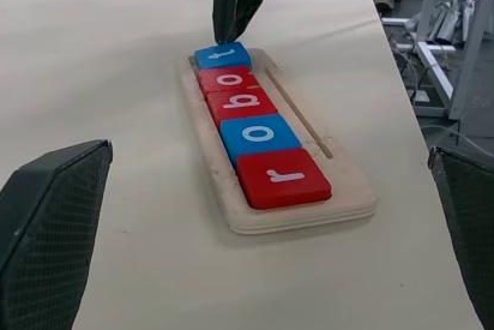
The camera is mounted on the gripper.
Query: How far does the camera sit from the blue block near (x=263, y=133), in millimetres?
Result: 230
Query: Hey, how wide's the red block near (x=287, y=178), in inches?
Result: 1.3
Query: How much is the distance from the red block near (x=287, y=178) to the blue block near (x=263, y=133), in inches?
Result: 1.4
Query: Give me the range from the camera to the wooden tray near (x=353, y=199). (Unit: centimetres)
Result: 19.0
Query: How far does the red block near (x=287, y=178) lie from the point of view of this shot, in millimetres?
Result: 200
